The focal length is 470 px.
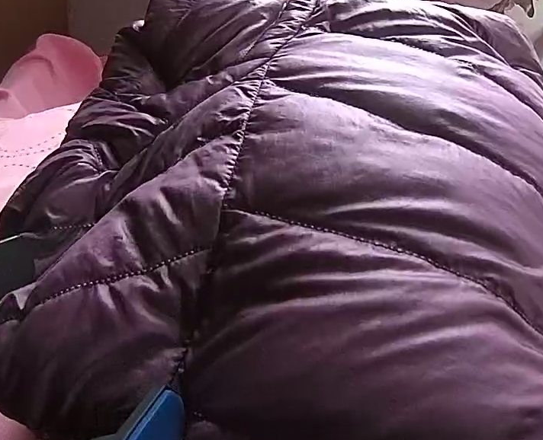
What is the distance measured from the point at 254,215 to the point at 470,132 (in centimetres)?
7.7

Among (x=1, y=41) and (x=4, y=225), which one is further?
(x=1, y=41)

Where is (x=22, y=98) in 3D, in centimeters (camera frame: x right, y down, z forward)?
(-48.1, -23.2, 77.8)

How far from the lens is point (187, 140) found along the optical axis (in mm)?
162

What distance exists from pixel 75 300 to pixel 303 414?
73 millimetres

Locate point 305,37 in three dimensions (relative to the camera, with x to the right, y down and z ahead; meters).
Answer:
(0.013, -0.083, 0.202)

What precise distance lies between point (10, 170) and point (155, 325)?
13.36 inches

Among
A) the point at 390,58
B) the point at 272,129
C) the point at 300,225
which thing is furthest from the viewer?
the point at 390,58

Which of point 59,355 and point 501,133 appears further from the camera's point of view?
point 501,133

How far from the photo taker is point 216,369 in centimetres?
10.8

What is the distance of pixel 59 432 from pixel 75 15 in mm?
1109

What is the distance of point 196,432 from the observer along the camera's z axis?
0.108m

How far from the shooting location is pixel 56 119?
45.7cm

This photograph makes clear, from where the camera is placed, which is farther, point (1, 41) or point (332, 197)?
point (1, 41)

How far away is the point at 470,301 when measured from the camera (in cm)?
10.4

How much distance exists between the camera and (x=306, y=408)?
0.097m

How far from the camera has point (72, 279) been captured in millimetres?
129

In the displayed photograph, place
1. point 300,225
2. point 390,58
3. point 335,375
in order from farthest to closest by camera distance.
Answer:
point 390,58, point 300,225, point 335,375

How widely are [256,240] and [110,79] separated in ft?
0.535

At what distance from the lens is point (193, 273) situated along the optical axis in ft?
0.417

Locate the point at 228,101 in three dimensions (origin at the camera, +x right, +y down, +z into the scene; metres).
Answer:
(-0.017, -0.043, 0.168)

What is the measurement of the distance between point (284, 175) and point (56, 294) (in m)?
0.076

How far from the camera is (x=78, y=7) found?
977mm
